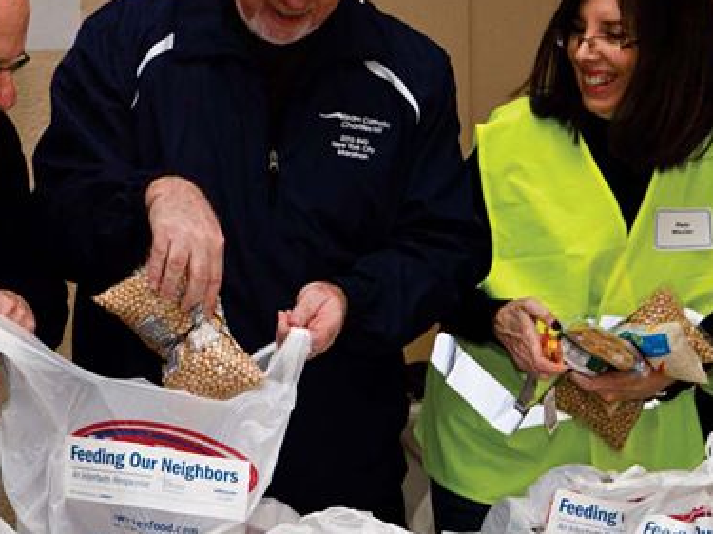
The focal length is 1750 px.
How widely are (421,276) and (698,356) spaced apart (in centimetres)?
48

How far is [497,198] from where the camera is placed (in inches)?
120

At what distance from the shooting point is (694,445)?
3074 millimetres

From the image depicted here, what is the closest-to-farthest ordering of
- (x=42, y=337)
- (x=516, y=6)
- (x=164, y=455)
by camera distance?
(x=164, y=455)
(x=42, y=337)
(x=516, y=6)

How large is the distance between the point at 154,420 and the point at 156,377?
459 mm

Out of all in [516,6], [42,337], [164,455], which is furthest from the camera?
[516,6]

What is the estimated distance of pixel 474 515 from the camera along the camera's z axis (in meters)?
3.00

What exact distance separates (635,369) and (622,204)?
34cm

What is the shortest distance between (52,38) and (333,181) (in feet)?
6.35

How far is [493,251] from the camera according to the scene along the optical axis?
3049 mm

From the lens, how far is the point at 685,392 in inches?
120

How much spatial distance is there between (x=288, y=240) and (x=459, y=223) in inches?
11.3

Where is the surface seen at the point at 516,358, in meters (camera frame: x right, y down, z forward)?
(0.26, 0.15, 2.92)

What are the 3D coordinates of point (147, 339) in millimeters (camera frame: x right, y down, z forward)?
(-305, 105, 2542)

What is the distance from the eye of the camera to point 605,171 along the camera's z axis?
3.06 metres

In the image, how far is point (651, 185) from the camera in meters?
3.02

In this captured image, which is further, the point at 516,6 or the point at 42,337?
the point at 516,6

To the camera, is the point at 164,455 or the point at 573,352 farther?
the point at 573,352

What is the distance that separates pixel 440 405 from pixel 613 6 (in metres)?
0.73

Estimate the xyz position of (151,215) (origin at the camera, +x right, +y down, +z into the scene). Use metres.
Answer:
(-0.30, -0.08, 2.57)

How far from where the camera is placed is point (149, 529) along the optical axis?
234 centimetres

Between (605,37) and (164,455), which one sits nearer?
(164,455)

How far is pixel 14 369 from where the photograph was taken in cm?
237
